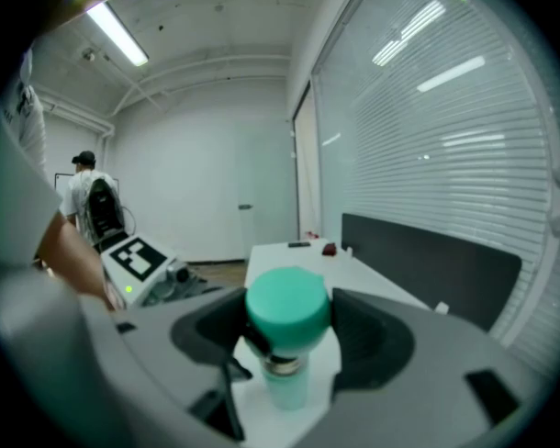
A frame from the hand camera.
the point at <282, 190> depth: 2.06 m
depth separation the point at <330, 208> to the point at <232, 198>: 1.21 m
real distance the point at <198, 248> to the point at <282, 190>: 1.78 m
